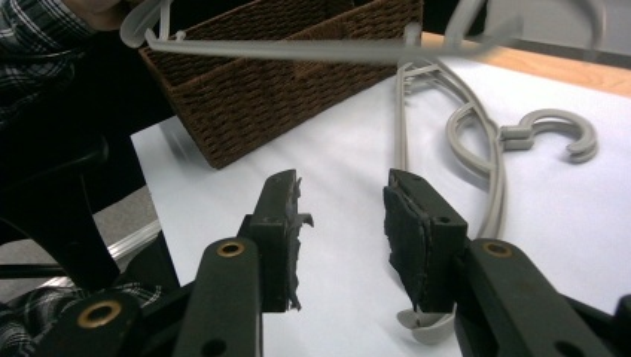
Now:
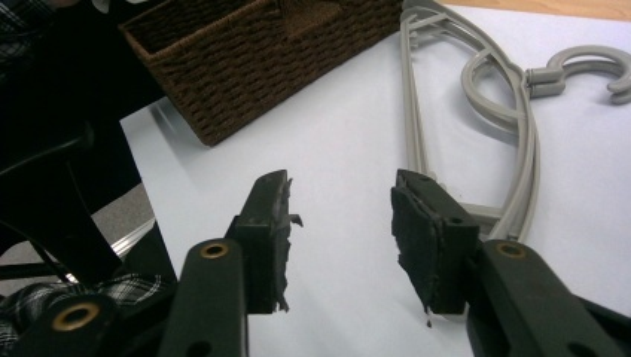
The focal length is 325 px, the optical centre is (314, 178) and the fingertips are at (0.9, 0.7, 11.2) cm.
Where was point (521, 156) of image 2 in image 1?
[491, 202]
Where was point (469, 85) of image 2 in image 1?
[452, 134]
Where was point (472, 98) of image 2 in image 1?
[454, 147]
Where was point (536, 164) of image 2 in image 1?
[503, 209]
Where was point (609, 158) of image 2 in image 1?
[564, 210]
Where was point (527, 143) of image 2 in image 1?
[496, 191]
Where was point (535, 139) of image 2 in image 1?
[503, 188]
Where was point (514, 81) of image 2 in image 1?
[490, 134]
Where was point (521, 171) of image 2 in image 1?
[490, 215]
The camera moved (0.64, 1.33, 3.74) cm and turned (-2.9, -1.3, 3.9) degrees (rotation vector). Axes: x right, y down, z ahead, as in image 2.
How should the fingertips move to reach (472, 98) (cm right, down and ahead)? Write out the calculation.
In image 1: (454, 147)
Lens distortion: small
Without the rotation = (454, 147) rotated by (2.9, 1.3, -3.9) degrees = (461, 120)
Shift in y = 120 - 98 = 22 px
Pixels from centre = 120 - 178 = -58 px
Depth = (focal length × move down - pixels from centre × move ahead) / shift = (325 × 1.33 - (-58) × 3.74) / 22 = (432.25 - (-216.92)) / 22 = 649.17 / 22 = 29.5 cm
Right of the camera = (x - centre x) × depth / focal length = (472 - 314) × 29.5 / 325 = 14.3 cm
Down from the camera = (y - centre y) × depth / focal length = (98 - 178) × 29.5 / 325 = -7.3 cm
Offset = (right, down, depth) - fingertips = (14.3, -7.3, 29.5) - (0.9, 0.7, 11.2) = (13.4, -8.0, 18.3) cm
Is that point where the fingertips would close? no
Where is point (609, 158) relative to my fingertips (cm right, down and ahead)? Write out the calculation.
In image 1: (564, 210)
Lens distortion: small
Without the rotation = (564, 210) rotated by (2.9, 1.3, -3.9) degrees = (576, 176)
Shift in x = 576 - 609 = -33 px
Pixels from centre = 576 - 314 = 262 px
Depth = (focal length × move right - pixels from centre × move ahead) / shift = (325 × 0.64 - 262 × 3.74) / (-33) = (208 - 979.88) / (-33) = -771.88 / (-33) = 23.4 cm
Right of the camera ≈ 21.5 cm
Down from the camera ≈ -1.4 cm
Offset = (right, down, depth) - fingertips = (21.5, -1.4, 23.4) - (0.9, 0.7, 11.2) = (20.6, -2.1, 12.2) cm
Is that point where the fingertips would close? no
